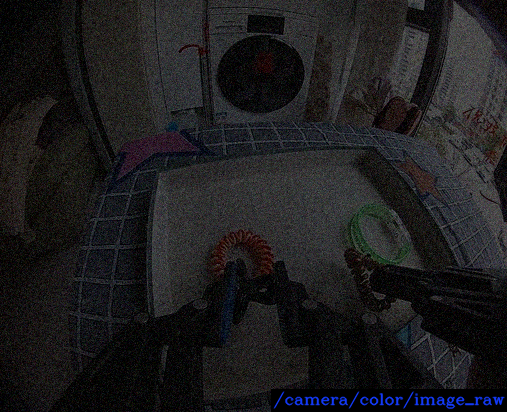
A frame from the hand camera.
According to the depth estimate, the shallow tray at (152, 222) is 14.9 cm from the camera.
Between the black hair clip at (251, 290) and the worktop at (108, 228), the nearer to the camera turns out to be the black hair clip.
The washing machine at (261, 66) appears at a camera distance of 82.8 cm.
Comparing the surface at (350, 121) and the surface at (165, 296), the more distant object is the surface at (350, 121).
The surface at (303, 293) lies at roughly 9.1 cm from the camera.
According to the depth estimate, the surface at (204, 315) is 7.4 cm from the camera.
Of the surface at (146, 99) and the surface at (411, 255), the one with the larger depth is the surface at (146, 99).
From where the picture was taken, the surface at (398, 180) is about 20.5 cm away.
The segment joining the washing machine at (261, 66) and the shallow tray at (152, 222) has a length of 106.6 cm.
